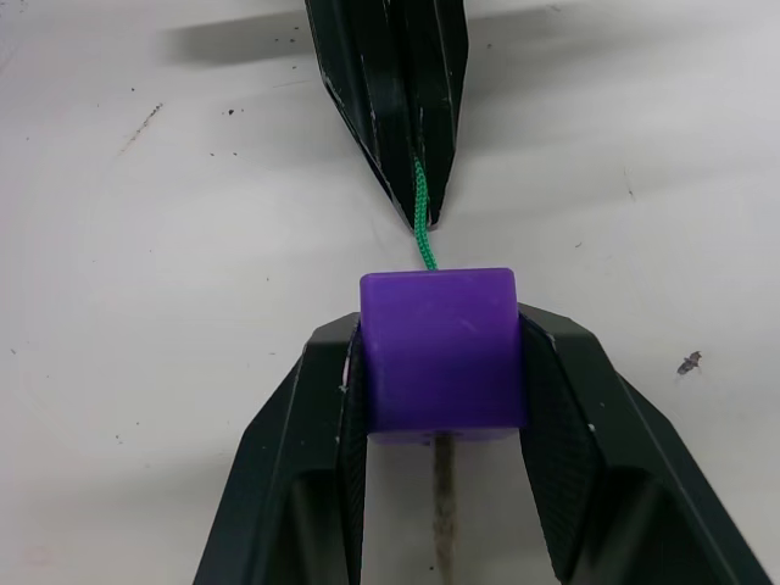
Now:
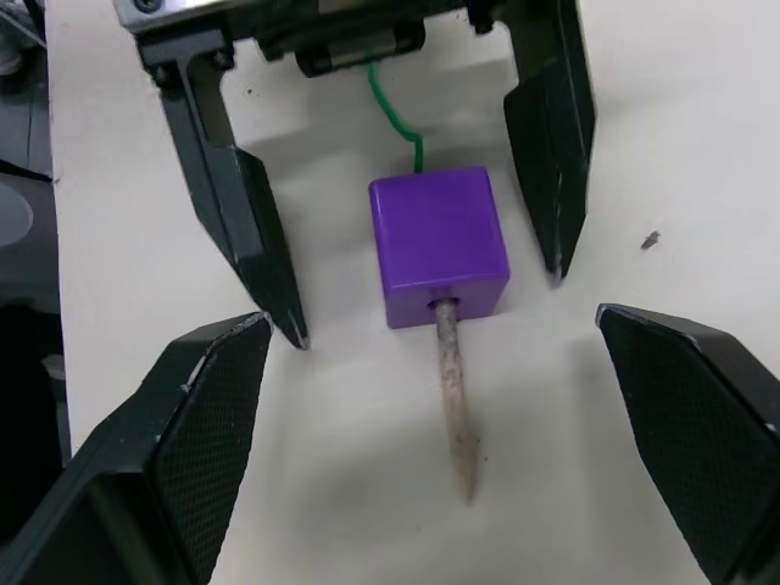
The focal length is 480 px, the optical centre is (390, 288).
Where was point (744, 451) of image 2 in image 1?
on the gripper
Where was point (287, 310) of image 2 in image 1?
moved
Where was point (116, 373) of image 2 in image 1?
[0, 471]
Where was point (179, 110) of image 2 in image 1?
moved
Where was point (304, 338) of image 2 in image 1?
moved
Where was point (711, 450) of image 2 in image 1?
on the gripper
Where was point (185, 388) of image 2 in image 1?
on the gripper
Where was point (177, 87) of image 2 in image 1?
moved
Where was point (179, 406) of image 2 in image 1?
on the gripper
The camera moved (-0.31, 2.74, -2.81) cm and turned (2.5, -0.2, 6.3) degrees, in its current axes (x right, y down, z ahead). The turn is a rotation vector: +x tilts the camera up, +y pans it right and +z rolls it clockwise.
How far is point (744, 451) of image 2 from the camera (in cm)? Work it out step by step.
Same point in image 1: it moves with the camera, so can't triangulate
Depth: about 6.3 cm
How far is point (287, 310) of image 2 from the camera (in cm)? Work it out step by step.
Same point in image 1: it moved, so can't triangulate
Depth: about 11.2 cm
